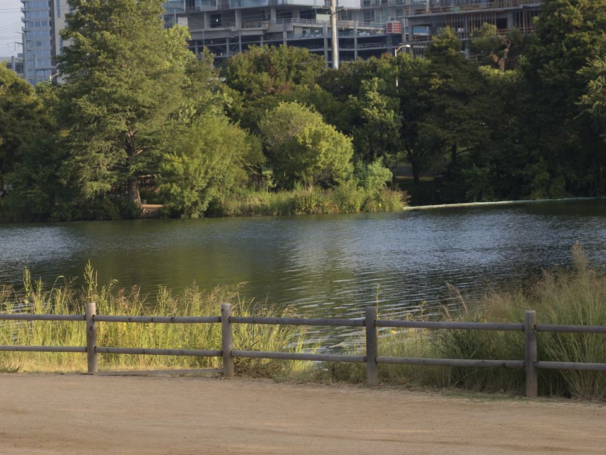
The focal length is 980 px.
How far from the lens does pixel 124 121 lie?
63.5m

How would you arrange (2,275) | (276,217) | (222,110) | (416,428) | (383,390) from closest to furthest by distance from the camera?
(416,428) < (383,390) < (2,275) < (276,217) < (222,110)

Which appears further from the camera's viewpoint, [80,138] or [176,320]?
[80,138]

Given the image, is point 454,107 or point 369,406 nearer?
point 369,406

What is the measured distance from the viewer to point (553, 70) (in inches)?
2553

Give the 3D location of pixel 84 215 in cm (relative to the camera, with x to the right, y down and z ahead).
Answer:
(-1492, -80, 6683)

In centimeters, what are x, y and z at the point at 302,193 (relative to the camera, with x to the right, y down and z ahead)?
(-2, -214, 6108)

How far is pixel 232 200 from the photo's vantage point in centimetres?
6383

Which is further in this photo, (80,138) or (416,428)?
(80,138)

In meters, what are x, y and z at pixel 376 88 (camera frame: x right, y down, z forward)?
(5.29, -9.97, 70.75)

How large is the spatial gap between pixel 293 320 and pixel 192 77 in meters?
63.5

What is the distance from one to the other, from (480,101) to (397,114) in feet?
19.4

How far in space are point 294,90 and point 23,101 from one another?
67.7 ft

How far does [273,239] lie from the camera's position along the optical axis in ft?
144

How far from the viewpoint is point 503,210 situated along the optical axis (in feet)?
189

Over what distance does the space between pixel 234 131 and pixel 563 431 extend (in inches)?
2282

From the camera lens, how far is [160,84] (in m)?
66.2

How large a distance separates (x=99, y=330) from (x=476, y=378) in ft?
22.4

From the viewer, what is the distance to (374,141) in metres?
69.7

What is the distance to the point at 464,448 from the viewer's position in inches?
344

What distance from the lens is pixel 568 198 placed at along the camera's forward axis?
64.9 m

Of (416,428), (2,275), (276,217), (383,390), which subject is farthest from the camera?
(276,217)

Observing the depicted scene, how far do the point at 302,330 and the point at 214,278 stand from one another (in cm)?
1250
